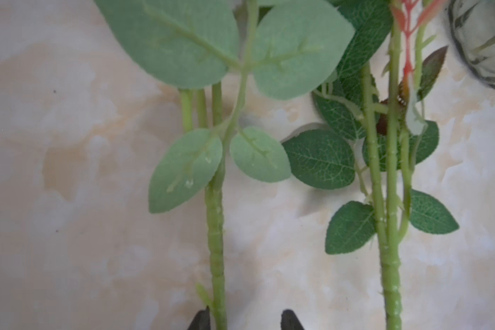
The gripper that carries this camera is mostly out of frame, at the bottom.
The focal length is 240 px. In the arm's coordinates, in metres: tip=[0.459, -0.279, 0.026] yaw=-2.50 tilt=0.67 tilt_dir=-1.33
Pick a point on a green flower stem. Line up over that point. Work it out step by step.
Green flower stem: at (218, 239)
Where the gripper would land: (239, 314)
Gap right in the picture ≈ -0.010 m
Gap up in the picture ≈ 0.031 m
Picture right, in the arm's axes = (cos(yaw), sin(yaw)) = (cos(-2.50), sin(-2.50)) = (-0.801, -0.598)
Picture up, in the arm's axes = (-sin(yaw), cos(yaw)) = (0.598, -0.801)
Move = gap right × picture right + gap up × picture up = -0.010 × (-0.801, -0.598) + 0.031 × (0.598, -0.801) = (0.027, -0.019) m
New position = tip + move = (0.459, -0.279) + (0.027, -0.019) = (0.486, -0.298) m
Distance to move = √(0.027² + (-0.019)²) = 0.033 m
Already lined up (within 0.02 m)? 0.033 ≥ 0.02, so no
